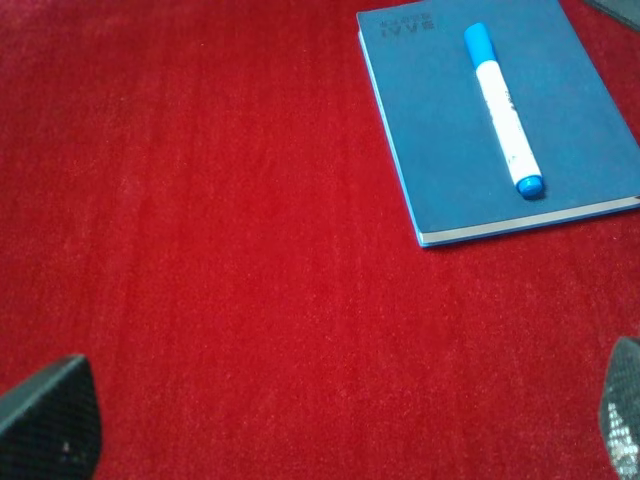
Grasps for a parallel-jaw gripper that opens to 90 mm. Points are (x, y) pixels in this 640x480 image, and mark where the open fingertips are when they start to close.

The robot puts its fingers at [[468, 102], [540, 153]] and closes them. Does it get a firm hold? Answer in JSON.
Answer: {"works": false, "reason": "slips"}

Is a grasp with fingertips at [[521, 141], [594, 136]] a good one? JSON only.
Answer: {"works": false, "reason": "finger_hits_object"}

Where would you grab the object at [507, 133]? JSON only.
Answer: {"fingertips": [[470, 112], [525, 104]]}

